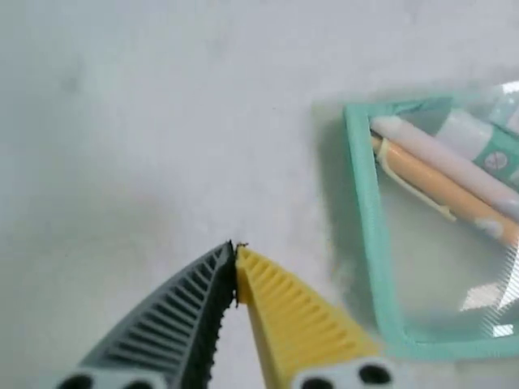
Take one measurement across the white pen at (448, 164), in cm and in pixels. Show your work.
Actual span ≈ 1.2 cm
Opposite edges: (443, 173), (457, 152)
Apparent span = √((457 − 443)² + (173 − 152)²) = 25 px
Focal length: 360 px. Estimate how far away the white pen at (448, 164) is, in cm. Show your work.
Depth = focal length × actual span / apparent span = 360 × 1.2 / 25 = 17.3 cm
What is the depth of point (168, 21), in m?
0.216
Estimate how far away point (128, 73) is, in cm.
21.7
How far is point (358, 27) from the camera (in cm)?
20.4
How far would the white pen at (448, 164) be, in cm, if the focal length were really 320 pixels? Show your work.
Depth = focal length × actual span / apparent span = 320 × 1.2 / 25 = 15.4 cm
